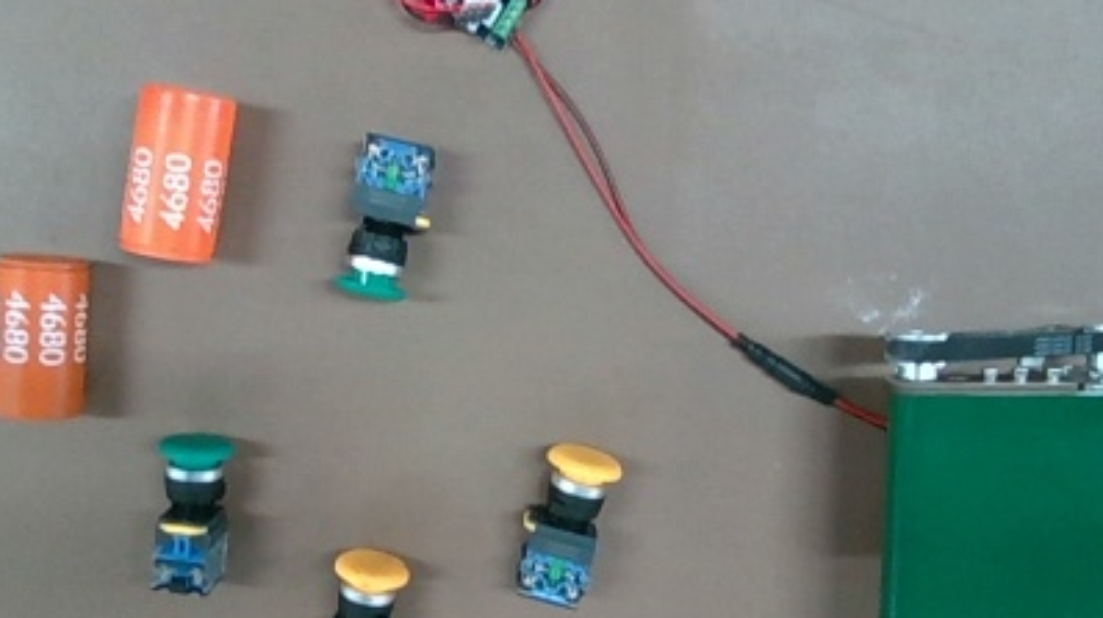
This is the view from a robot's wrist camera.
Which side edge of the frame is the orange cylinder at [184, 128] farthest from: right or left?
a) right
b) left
a)

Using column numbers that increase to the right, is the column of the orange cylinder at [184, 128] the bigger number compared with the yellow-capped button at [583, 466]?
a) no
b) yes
a)

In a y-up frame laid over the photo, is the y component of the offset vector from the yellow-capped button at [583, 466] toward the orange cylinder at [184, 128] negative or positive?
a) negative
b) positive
b)

